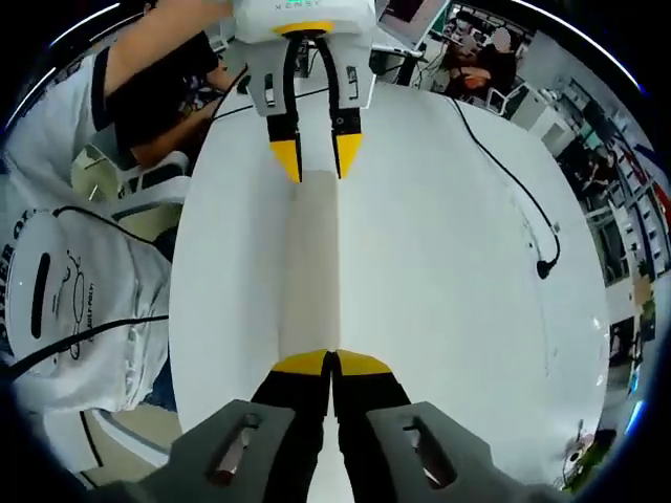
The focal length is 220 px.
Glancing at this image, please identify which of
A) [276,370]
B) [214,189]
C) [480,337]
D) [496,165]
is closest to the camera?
[276,370]

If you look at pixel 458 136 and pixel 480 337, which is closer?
pixel 480 337

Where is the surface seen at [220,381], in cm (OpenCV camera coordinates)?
(-12.3, 14.4, 18.7)

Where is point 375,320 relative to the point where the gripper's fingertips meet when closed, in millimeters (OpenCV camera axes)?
(35, 21, 104)

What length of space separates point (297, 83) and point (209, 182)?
13.60 inches

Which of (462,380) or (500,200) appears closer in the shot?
(462,380)

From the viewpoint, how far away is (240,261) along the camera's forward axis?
24.2 centimetres

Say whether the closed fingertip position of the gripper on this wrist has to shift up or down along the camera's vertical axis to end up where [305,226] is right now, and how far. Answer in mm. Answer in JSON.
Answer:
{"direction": "up", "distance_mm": 84}

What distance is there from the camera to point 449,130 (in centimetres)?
39.4

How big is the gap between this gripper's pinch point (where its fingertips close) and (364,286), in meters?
0.12

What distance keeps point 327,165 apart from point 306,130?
0.308 feet

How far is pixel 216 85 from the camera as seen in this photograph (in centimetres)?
53.2

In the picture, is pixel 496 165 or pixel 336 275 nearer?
pixel 336 275

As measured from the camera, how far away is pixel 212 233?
0.827ft

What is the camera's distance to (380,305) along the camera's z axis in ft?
0.78

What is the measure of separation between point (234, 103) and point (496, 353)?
2.168 feet

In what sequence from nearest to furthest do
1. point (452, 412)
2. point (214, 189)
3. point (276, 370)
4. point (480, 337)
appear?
1. point (276, 370)
2. point (452, 412)
3. point (480, 337)
4. point (214, 189)

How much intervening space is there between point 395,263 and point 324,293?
93 mm

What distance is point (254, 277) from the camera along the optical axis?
23.7 centimetres

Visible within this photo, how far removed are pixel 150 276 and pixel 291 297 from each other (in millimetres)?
244

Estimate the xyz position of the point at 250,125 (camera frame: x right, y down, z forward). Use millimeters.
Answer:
(-152, -230, 337)

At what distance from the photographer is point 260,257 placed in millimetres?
247

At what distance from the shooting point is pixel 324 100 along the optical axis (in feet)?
1.27

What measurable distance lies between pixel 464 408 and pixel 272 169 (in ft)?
1.39

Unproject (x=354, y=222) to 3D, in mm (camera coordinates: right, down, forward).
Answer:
(27, -35, 275)

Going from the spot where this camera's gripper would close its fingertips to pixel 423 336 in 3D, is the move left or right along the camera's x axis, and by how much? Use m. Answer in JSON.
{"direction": "right", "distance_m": 0.092}

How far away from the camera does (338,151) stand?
0.17 metres
